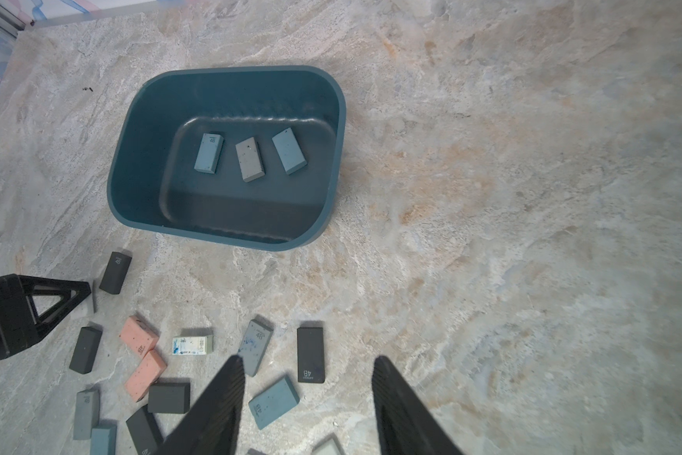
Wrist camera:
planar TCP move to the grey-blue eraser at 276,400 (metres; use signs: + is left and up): [+0.033, -0.162]
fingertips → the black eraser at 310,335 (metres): 0.164
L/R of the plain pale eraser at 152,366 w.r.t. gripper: left
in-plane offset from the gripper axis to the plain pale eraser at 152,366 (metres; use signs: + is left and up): [+0.172, -0.169]
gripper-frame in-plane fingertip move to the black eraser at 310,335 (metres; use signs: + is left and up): [+0.002, -0.115]
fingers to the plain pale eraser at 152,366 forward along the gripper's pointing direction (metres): 0.124
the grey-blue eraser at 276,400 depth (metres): 0.245
